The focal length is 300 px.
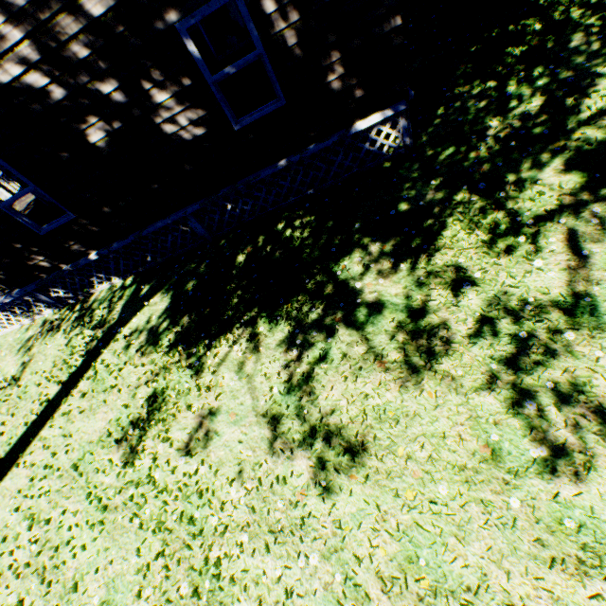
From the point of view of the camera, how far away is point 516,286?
403cm

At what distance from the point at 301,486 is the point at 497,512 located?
2.13 m

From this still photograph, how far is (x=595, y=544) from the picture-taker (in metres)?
2.67

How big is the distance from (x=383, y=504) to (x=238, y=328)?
355 centimetres

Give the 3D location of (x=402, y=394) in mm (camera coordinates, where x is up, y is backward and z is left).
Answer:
(-1182, -3920, -1292)

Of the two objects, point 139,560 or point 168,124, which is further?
point 168,124

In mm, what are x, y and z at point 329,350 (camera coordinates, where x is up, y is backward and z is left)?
(-739, -4680, -417)

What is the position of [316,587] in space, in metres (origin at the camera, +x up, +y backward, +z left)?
(-3.06, -3.25, -0.15)

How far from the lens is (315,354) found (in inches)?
187

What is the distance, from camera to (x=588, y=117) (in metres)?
5.06

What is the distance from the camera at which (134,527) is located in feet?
14.4

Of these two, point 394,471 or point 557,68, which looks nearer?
point 394,471

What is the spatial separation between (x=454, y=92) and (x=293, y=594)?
9.43 metres

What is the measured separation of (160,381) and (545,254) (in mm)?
6598

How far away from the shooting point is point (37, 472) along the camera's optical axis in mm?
5723

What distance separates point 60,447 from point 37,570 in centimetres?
188

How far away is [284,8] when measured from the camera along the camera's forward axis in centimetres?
439

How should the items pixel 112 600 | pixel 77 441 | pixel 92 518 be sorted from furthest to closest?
pixel 77 441 > pixel 92 518 > pixel 112 600

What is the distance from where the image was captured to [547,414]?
3.26m

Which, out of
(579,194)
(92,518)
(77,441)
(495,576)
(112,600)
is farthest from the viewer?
(77,441)

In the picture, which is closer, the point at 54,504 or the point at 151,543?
the point at 151,543

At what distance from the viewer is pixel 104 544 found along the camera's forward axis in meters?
4.45

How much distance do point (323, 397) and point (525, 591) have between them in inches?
104
